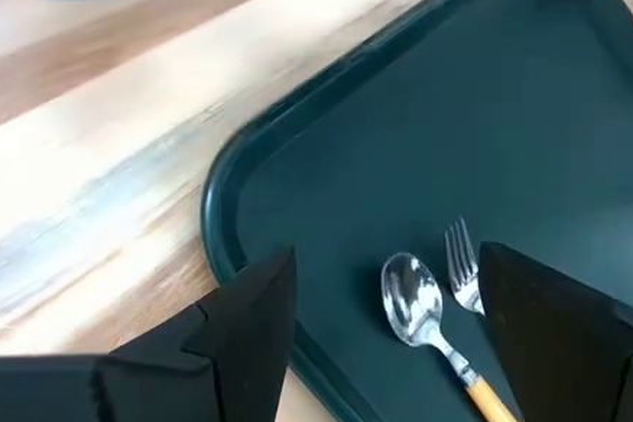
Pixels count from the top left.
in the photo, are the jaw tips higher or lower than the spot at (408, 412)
Higher
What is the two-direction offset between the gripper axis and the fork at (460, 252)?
Right: 2.7 in and down: 3.8 in
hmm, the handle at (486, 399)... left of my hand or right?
Right
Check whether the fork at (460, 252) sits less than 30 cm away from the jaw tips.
Yes
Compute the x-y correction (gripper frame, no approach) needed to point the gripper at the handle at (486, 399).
Right: 3.1 in and down: 6.9 in
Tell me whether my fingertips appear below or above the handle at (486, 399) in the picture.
Above
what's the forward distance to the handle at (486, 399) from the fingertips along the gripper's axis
5.3 in
